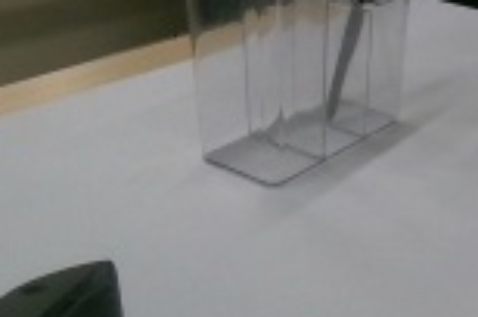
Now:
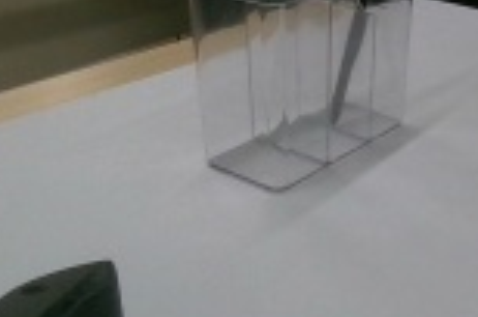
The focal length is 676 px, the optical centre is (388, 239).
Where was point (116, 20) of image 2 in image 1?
[113, 17]
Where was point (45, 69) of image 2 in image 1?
[41, 66]
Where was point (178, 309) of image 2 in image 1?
[173, 302]
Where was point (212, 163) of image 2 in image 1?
[208, 158]
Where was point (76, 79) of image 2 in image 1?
[72, 74]
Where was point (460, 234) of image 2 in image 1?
[455, 230]
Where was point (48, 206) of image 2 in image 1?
[43, 200]
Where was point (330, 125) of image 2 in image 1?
[326, 122]
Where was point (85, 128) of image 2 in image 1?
[81, 123]
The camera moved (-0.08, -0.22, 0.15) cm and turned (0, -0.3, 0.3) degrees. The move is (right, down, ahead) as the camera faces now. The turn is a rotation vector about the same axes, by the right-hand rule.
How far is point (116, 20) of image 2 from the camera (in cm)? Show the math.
Same point in image 1: (113, 17)
Lens distortion: small
With the camera's turn undone = (113, 17) rotated by (0, 0.3, -0.3) degrees = (116, 19)
Disparity in y = 19 − 20 = -1 px, too small to triangulate
Depth by eye ≈ 171.9 cm
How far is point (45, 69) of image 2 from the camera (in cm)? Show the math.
Same point in image 1: (41, 66)
Lens distortion: small
With the camera's turn undone = (41, 66) rotated by (0, 0.3, -0.3) degrees = (45, 68)
Disparity in y = 68 − 69 = -1 px, too small to triangulate
Depth by eye ≈ 160.9 cm
